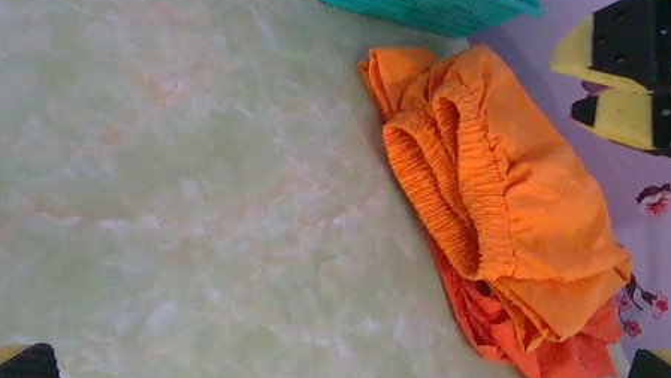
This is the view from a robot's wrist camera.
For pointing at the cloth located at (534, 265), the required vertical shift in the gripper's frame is down.
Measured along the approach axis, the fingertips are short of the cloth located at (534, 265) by 31 cm.
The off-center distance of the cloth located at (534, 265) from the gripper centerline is 16 cm to the right.
